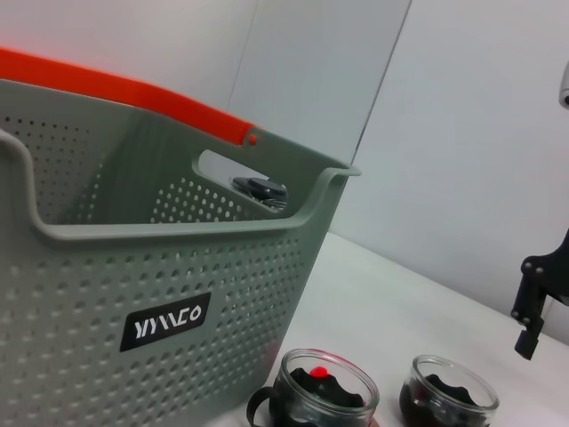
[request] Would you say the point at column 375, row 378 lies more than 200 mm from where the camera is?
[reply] Yes
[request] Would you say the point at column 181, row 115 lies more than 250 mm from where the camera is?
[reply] Yes
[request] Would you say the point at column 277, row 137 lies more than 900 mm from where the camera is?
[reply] No
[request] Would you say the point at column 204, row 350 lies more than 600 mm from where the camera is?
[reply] No
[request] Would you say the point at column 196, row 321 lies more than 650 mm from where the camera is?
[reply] No
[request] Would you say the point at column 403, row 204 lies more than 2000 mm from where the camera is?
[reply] No
